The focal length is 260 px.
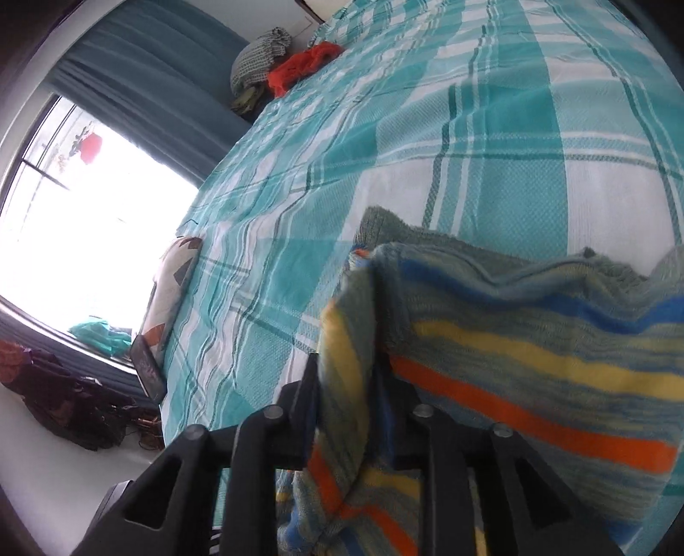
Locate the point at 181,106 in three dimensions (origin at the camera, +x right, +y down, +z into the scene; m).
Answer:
(-1.095, -1.250, 1.163)

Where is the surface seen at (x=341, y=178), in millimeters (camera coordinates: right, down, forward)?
(-3, -112, 240)

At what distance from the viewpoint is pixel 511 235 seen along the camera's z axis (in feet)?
0.39

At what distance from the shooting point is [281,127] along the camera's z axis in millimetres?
548

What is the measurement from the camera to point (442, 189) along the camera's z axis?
15.9 cm

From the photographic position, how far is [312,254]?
0.23 meters

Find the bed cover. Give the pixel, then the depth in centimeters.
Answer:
(428, 129), 18.4 centimeters

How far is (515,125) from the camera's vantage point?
0.13 metres

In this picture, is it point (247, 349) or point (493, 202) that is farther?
point (247, 349)

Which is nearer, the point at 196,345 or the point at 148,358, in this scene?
the point at 196,345

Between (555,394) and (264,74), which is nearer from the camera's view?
(555,394)

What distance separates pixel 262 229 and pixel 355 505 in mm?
288

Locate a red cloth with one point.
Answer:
(304,64)

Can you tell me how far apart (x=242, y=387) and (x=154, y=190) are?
6.712ft

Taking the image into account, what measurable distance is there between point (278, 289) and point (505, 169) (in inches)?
8.31

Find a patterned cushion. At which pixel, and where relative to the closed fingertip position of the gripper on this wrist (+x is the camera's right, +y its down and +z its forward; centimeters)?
[171,291], offset (-37.2, -4.2, 34.4)

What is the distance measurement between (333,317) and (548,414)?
4.00 inches

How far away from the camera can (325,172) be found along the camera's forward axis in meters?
0.27

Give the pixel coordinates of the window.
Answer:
(85, 213)

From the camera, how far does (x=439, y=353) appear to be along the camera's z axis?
0.378 feet

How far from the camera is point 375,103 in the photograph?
27.5cm
